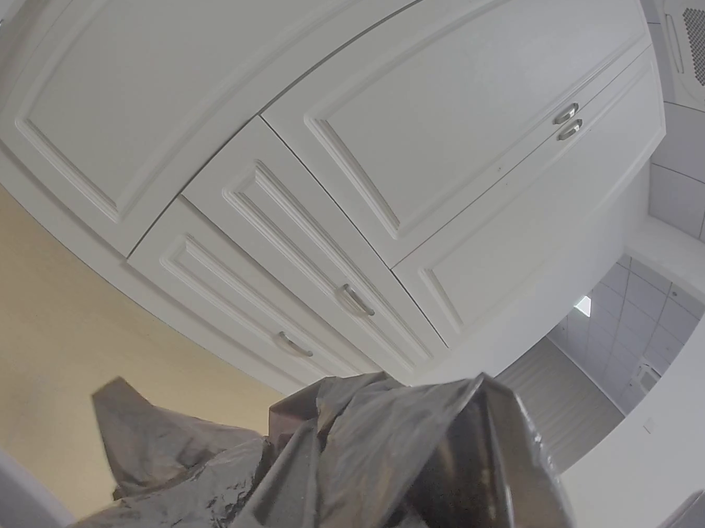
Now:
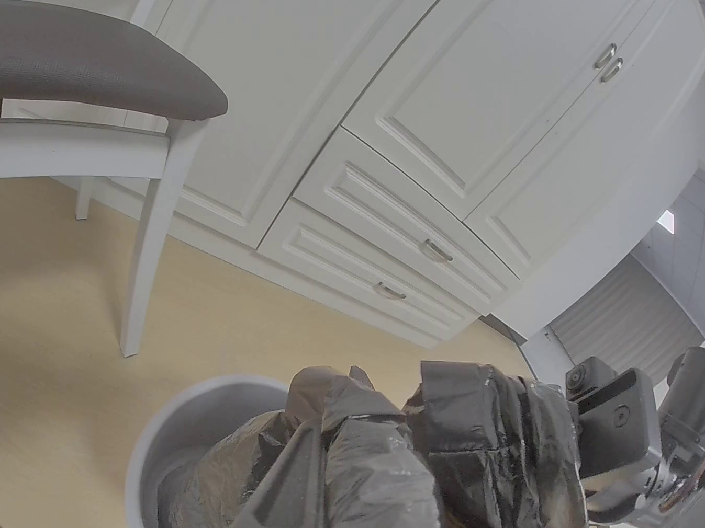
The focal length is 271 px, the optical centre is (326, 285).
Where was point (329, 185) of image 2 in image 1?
[230, 189]
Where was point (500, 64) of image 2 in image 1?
[459, 92]
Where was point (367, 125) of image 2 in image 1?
[292, 123]
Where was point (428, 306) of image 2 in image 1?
[339, 370]
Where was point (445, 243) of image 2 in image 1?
[367, 292]
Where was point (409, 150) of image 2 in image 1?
[338, 165]
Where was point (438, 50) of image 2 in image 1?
[393, 58]
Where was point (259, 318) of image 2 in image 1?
[108, 349]
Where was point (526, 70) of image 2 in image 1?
[485, 107]
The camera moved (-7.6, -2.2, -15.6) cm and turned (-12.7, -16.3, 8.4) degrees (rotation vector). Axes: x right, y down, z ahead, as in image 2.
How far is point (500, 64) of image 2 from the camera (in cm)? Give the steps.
In image 1: (459, 92)
Lens distortion: too large to triangulate
Depth: about 39.6 cm
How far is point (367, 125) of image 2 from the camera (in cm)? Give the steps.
In image 1: (292, 123)
Lens distortion: too large to triangulate
Depth: about 49.0 cm
